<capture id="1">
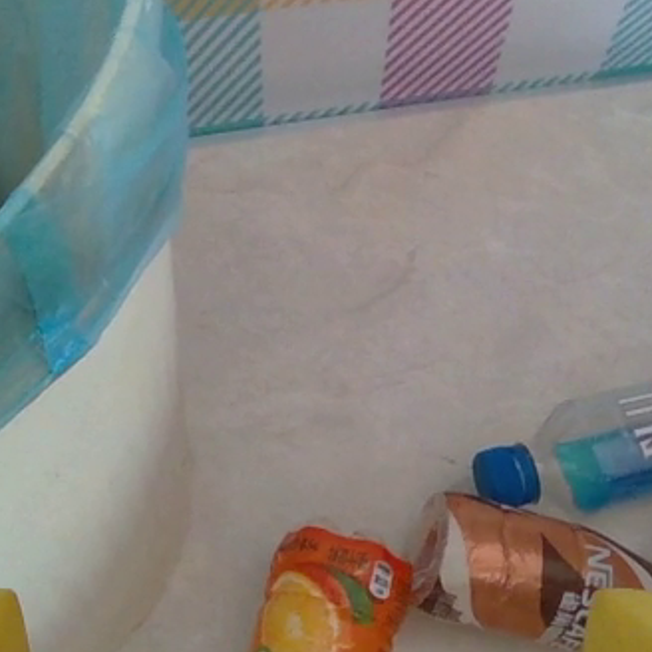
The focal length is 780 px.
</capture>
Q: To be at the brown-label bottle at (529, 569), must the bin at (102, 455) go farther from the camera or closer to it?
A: farther
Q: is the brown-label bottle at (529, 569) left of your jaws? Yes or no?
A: no
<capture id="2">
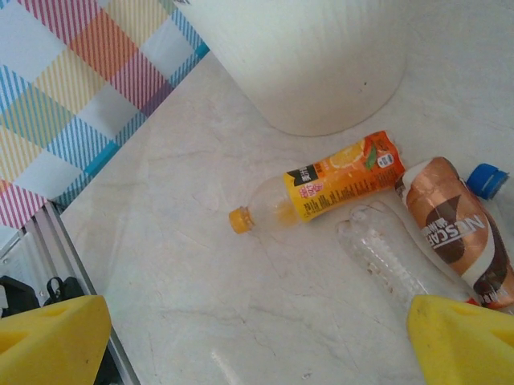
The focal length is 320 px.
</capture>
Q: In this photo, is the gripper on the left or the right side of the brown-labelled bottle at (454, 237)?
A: left
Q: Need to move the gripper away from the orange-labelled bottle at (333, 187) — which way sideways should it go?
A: left
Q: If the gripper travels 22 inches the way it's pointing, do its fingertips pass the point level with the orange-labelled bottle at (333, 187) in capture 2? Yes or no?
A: yes
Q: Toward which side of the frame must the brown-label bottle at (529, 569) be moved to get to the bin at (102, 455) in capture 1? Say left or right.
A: left
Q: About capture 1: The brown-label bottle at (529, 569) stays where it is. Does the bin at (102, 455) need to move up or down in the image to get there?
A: down
